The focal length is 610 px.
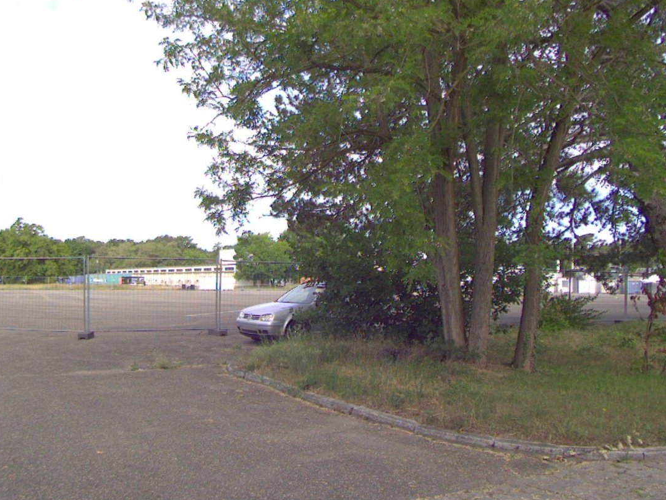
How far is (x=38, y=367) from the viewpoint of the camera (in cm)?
924

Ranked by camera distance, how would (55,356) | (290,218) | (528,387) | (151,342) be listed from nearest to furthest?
(528,387), (55,356), (151,342), (290,218)

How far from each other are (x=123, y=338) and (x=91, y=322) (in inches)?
167

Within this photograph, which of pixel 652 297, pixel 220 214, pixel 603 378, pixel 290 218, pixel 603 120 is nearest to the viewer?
pixel 603 120

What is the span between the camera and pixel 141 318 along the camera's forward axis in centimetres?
1870

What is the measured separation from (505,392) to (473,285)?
96.8 inches

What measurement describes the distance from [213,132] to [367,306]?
13.8 ft

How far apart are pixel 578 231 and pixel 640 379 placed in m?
13.7

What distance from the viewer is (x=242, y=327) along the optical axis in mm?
14177

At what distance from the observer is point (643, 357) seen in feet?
33.4

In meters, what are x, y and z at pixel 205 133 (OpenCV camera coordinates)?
(-2.01, -1.76, 9.48)

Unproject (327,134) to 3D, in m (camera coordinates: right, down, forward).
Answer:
(-0.12, -1.79, 10.05)

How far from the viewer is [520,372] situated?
9.07 m

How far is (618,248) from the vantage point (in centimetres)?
2215

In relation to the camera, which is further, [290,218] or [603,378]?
[290,218]

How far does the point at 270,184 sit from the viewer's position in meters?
12.8

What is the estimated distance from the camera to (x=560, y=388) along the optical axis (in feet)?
25.6

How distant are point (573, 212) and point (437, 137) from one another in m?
15.6

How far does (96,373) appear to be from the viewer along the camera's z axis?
8.84 meters

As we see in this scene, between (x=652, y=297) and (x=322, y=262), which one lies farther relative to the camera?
(x=322, y=262)

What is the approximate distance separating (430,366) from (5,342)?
28.9 ft

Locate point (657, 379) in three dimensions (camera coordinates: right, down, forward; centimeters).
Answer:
(411, 162, 856)

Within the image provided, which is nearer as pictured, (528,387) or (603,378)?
(528,387)
